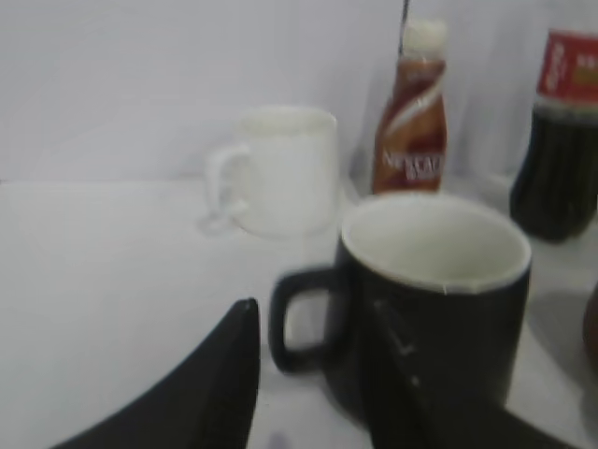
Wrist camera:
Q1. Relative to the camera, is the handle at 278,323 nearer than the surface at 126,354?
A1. Yes

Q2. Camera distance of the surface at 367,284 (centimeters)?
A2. Around 17.9 cm

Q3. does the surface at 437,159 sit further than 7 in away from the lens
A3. Yes

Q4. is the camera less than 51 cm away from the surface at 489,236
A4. Yes

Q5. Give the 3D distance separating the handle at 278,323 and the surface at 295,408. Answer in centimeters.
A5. Around 4.5 cm

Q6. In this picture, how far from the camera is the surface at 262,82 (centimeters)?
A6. Around 43.4 cm

